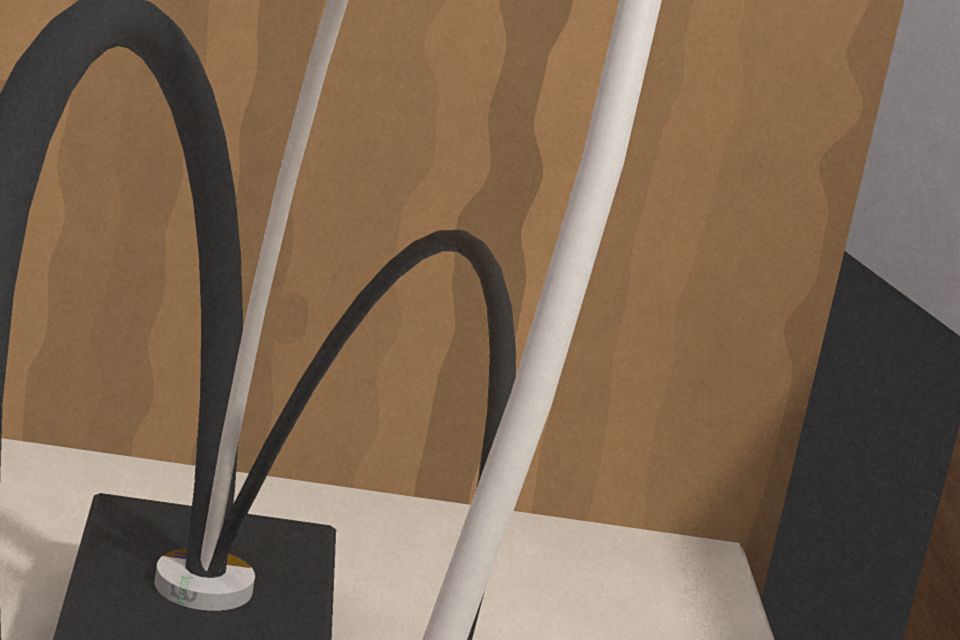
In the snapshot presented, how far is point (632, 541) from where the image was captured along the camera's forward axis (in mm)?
763

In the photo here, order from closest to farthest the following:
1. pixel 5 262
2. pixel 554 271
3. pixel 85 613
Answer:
pixel 554 271
pixel 5 262
pixel 85 613

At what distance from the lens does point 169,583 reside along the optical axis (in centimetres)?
61.0

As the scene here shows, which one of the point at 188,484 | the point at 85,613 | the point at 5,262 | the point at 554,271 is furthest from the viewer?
the point at 188,484

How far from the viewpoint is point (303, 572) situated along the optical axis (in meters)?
0.640

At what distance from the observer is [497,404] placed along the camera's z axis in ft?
1.213

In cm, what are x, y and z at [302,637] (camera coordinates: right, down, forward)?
(-4.7, 8.4, 60.4)

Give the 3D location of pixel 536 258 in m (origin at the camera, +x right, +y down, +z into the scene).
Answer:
(0.018, -0.020, 0.739)

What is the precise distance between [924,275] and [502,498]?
3.578 meters

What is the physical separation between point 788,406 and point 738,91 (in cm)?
10.9

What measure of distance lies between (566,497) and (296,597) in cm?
16.5

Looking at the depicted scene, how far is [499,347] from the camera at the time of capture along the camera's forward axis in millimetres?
386

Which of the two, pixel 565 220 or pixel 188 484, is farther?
pixel 188 484

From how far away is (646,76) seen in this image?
72.0cm

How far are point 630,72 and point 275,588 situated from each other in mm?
404

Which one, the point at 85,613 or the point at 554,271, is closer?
the point at 554,271

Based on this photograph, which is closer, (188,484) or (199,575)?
(199,575)

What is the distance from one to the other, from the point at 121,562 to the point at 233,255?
9.5 cm

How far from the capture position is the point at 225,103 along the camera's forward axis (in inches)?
28.25

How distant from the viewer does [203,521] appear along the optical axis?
2.017 ft

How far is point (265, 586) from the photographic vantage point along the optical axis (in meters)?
0.628

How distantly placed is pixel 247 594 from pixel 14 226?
26.5 centimetres

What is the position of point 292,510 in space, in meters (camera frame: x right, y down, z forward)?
(-0.060, 0.061, 0.740)
